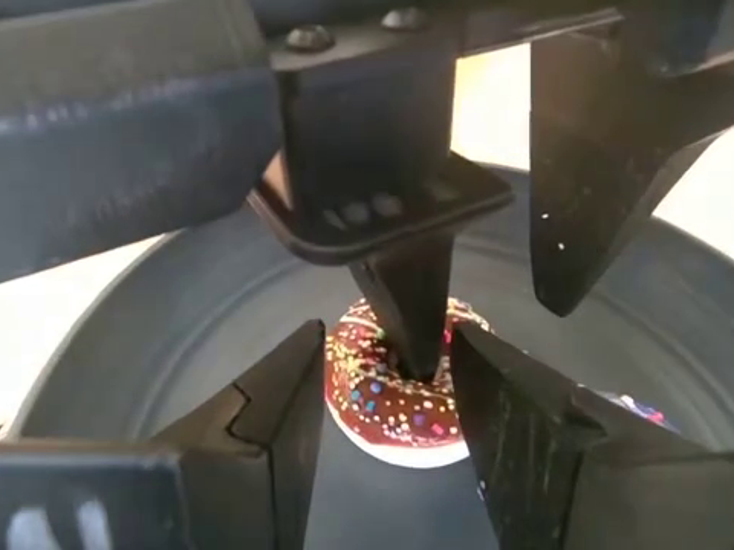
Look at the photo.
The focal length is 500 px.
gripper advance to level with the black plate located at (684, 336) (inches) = 1.0
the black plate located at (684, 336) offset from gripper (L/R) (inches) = 3.3 to the right
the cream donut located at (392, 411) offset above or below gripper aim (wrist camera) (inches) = 0.7 down
